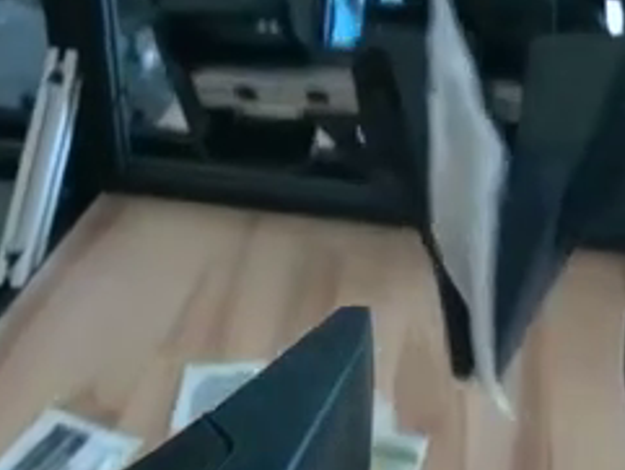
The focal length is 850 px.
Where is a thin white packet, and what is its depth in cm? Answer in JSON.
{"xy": [462, 196], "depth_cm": 16.4}
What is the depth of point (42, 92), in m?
0.538
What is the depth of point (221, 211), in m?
0.595
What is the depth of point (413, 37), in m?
0.195
